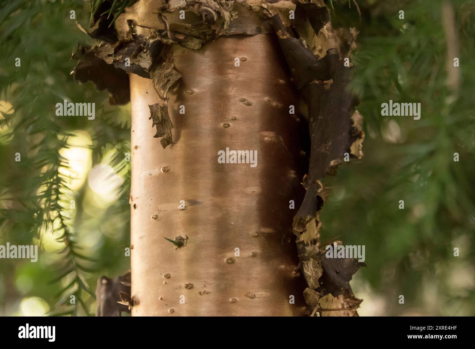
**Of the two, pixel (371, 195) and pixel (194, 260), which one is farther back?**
Pixel (371, 195) is further.

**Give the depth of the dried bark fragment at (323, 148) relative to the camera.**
The camera is 473mm from the dried bark fragment at (323, 148).

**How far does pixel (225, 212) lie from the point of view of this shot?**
The camera is 472mm from pixel (225, 212).

